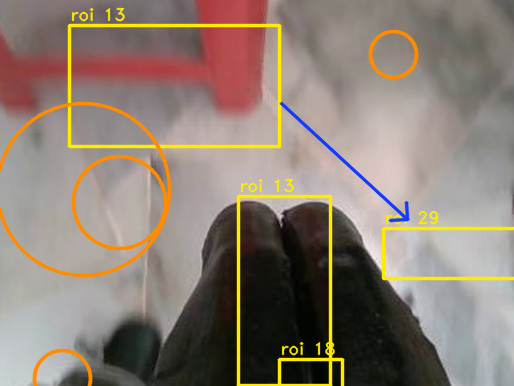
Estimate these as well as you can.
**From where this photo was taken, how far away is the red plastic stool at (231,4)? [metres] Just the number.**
0.386

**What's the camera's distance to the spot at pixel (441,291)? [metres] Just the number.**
0.707

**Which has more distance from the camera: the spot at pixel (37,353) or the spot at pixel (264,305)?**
spot at pixel (37,353)

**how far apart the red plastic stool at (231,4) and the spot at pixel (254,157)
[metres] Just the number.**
0.313

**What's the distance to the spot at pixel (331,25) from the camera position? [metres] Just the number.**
0.712

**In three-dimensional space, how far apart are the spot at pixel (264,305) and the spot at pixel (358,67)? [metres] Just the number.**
0.692

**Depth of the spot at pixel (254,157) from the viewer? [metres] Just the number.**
0.684

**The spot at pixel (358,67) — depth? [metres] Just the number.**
0.713

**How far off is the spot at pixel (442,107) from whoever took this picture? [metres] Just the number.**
0.727

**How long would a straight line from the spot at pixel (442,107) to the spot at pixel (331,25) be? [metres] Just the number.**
0.196

